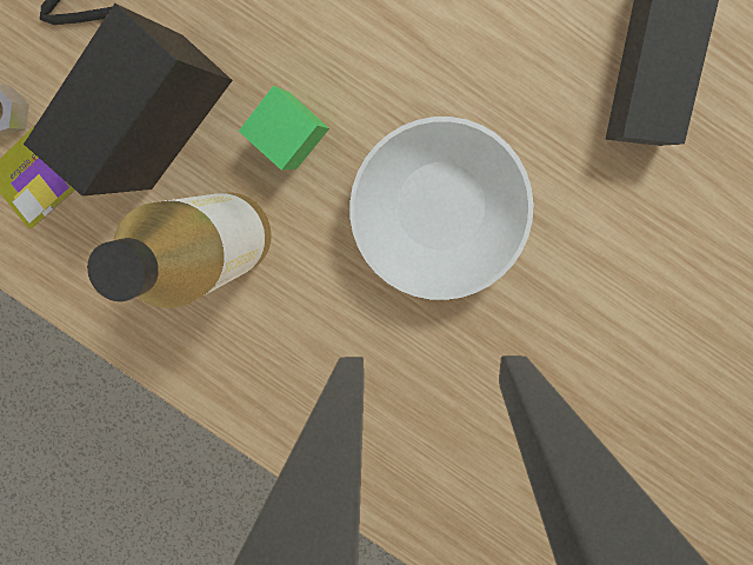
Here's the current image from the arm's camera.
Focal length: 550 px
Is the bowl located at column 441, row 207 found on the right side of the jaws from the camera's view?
Yes.
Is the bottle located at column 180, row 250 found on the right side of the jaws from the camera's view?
No.
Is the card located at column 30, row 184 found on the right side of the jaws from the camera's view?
No.
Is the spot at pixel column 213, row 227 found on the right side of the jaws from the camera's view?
No.
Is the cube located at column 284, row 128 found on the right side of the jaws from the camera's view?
No.
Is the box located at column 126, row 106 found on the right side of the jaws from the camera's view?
No.
